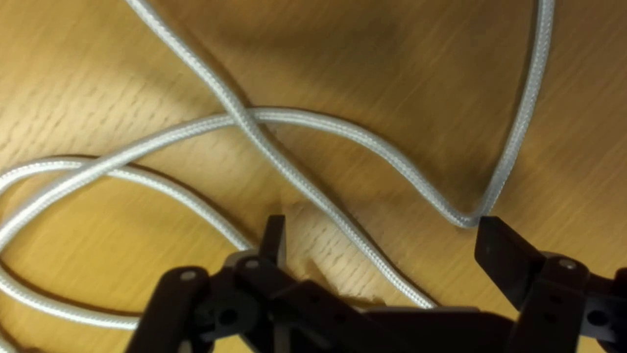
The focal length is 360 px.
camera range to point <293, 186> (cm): 16.3
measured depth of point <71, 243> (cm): 16.1
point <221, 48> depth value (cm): 14.7
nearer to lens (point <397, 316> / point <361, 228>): point <397, 316>
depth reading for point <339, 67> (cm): 15.2
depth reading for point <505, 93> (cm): 16.0
